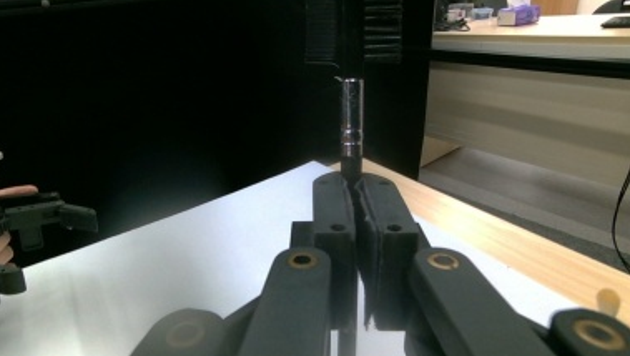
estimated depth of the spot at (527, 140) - 1.41 metres
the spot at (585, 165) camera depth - 1.26 metres
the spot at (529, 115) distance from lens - 1.37 metres
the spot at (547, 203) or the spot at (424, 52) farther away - the spot at (547, 203)
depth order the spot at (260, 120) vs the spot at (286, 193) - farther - the spot at (260, 120)
